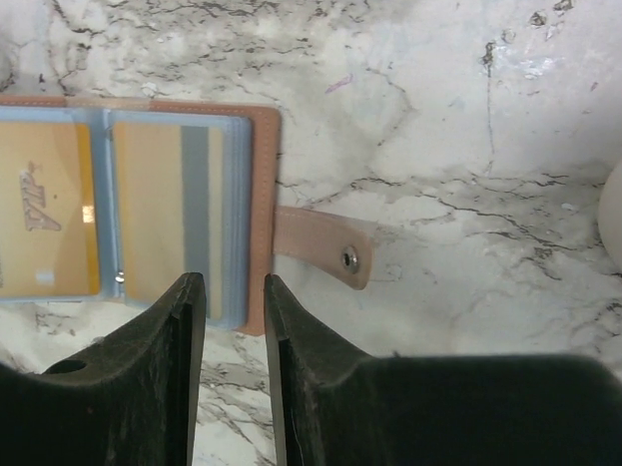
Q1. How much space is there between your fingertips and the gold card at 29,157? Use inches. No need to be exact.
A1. The fingertips are 4 in from the gold card at 29,157.

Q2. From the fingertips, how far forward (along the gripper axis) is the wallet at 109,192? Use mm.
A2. Looks like 60 mm.

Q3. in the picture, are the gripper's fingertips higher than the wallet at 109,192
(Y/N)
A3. N.

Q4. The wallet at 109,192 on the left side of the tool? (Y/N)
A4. Y

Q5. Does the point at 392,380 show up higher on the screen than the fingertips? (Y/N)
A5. N.

